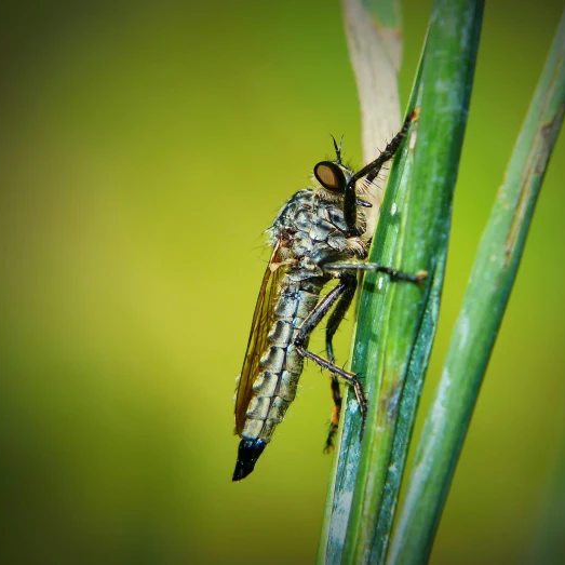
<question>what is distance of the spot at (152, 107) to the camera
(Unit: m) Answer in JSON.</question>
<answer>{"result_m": 0.047}</answer>
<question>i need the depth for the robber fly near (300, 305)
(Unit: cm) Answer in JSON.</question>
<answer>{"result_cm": 3.6}</answer>
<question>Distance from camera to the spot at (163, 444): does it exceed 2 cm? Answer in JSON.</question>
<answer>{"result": true}</answer>
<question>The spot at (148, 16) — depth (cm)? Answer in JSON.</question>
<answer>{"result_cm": 4.8}</answer>
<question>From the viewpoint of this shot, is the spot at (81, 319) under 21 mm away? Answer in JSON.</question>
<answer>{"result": false}</answer>
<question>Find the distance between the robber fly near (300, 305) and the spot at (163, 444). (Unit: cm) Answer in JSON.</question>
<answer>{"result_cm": 1.5}</answer>
